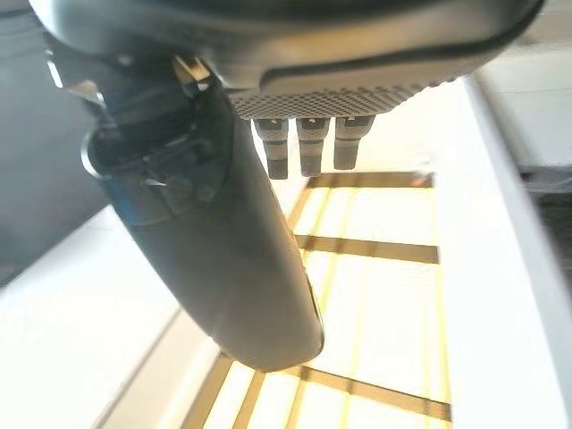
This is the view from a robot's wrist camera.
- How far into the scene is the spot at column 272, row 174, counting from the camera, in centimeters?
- about 17.3 cm
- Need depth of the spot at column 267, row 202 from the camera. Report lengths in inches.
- about 2.7 in
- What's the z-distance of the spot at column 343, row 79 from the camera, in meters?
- about 0.063 m
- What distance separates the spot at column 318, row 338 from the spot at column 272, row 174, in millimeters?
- about 109 mm
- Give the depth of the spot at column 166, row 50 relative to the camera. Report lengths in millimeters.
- about 48 mm
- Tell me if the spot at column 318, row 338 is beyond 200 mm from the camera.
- nope
